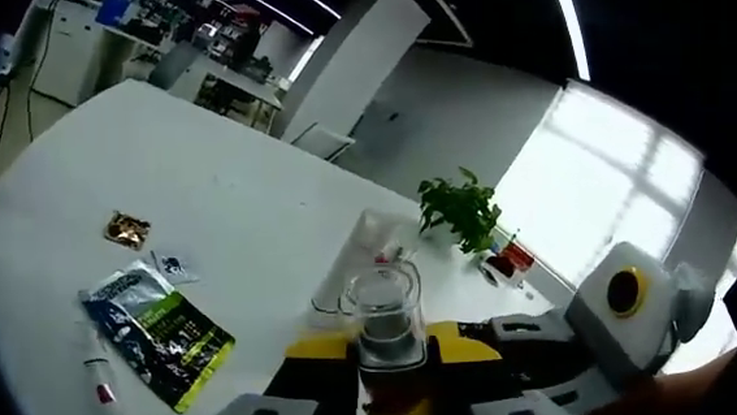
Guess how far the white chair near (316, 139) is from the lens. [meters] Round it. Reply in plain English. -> Estimated at 1.34m.
